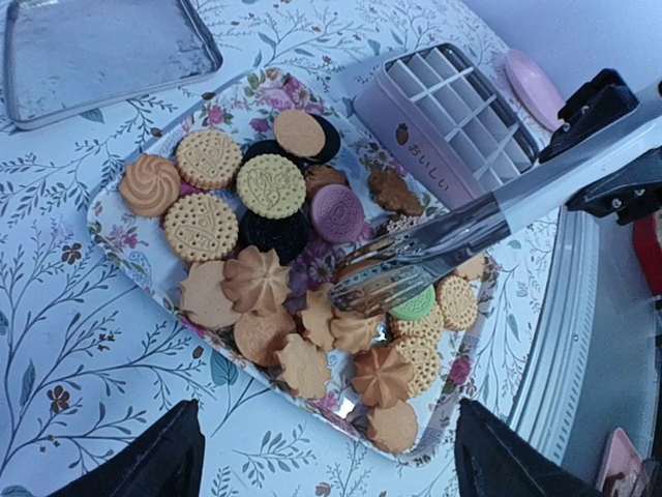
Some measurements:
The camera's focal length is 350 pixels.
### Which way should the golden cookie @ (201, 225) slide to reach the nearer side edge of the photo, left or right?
left

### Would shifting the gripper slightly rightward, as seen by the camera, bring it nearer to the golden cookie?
no

